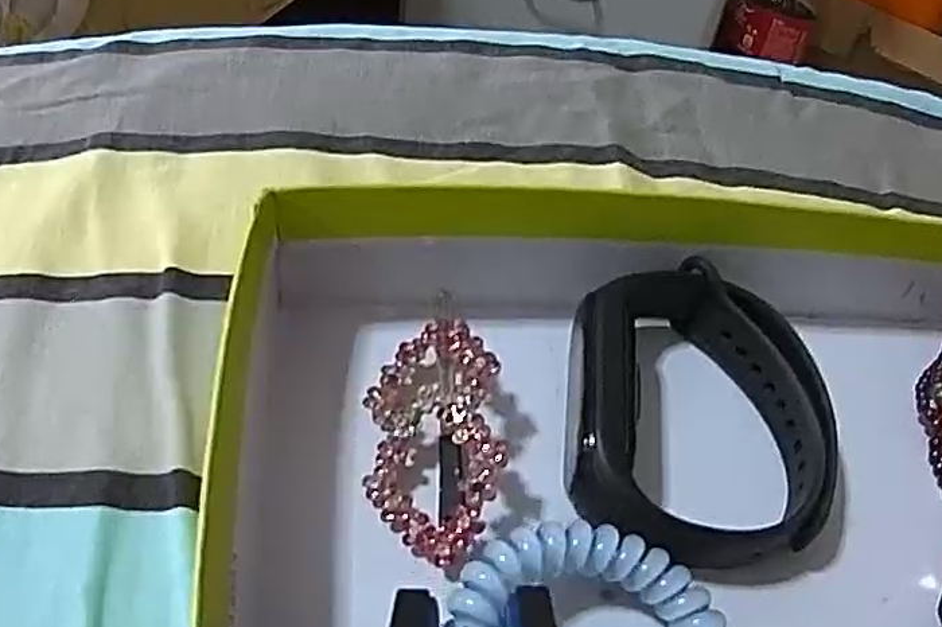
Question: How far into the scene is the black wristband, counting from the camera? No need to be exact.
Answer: about 17 centimeters

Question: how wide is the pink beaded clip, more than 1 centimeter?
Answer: yes

